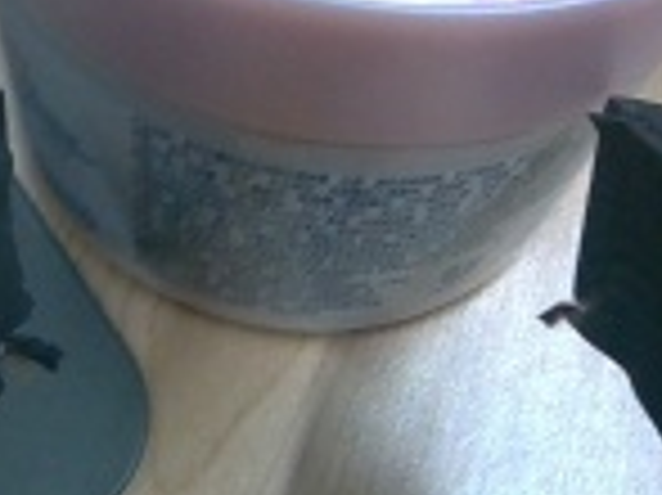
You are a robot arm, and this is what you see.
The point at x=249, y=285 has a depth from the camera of 5 inches.
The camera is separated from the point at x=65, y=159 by 5 inches.
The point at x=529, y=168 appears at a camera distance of 4 inches.
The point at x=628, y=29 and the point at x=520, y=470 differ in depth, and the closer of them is the point at x=628, y=29.
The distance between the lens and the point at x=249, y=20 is 3 inches.
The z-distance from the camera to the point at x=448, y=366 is 6 inches.
